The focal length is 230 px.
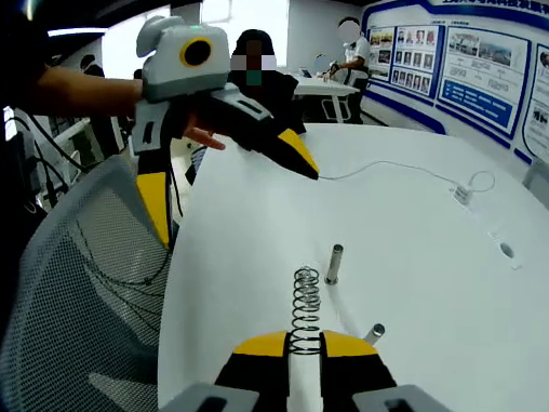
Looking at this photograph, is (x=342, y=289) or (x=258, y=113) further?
(x=342, y=289)

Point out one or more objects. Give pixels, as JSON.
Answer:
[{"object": "held spring", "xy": [305, 305]}]

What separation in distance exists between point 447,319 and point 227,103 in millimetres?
344

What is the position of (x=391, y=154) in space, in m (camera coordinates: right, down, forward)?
(0.336, -0.159, 0.592)

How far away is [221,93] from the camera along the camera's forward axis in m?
0.193

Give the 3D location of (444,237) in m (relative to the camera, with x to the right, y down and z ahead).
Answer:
(0.293, 0.049, 0.313)

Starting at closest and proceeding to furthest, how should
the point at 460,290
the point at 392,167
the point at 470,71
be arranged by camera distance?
the point at 460,290, the point at 392,167, the point at 470,71

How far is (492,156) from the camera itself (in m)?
1.449

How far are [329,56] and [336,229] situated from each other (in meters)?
4.793

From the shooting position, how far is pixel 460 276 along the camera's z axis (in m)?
0.244

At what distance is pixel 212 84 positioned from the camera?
18.6cm

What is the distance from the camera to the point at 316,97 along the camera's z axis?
2267mm

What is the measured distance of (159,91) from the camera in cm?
15.5

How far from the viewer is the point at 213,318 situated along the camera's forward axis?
230 mm

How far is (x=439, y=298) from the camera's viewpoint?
22.2 centimetres

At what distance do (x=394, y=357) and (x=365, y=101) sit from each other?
4.811 metres

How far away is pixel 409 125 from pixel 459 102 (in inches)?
44.09

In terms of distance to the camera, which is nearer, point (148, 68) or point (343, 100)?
point (148, 68)
